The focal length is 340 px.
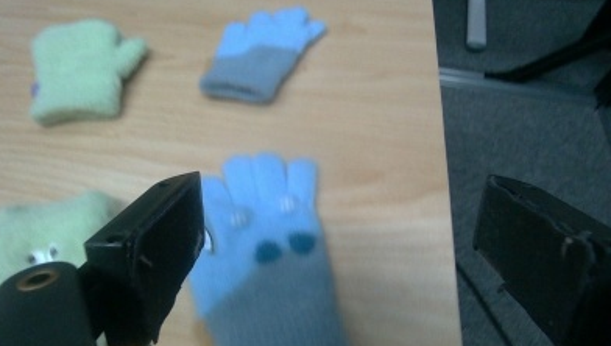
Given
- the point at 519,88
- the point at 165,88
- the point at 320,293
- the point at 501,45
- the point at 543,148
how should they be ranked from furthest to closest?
the point at 501,45, the point at 519,88, the point at 543,148, the point at 165,88, the point at 320,293

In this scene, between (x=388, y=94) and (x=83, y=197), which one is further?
(x=388, y=94)

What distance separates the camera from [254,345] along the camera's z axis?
0.14 metres

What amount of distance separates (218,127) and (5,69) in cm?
20.9

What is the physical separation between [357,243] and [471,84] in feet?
3.96

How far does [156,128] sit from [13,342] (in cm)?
21.7

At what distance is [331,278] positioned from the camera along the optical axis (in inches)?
6.58

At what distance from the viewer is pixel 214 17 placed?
1.088ft

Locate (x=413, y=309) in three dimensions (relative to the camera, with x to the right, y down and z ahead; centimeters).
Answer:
(5.4, 6.8, 16.8)

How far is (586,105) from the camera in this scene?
3.723 feet

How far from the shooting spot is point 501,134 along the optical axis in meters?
1.06

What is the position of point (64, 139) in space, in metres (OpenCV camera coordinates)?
(-0.172, -0.024, 0.240)

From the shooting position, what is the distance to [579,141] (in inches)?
41.24

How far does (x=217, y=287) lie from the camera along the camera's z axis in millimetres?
165

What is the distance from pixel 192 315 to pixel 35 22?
0.35 m

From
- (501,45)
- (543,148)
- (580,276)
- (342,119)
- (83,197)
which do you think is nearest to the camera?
(580,276)

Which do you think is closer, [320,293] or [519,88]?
[320,293]

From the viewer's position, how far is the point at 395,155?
22.6cm

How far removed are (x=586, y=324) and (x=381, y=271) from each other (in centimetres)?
12.0

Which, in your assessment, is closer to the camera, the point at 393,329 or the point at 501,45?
the point at 393,329

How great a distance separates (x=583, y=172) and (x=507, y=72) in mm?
415

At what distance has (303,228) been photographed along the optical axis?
0.600ft

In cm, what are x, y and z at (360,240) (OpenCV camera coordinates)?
(3.1, 3.8, 19.0)
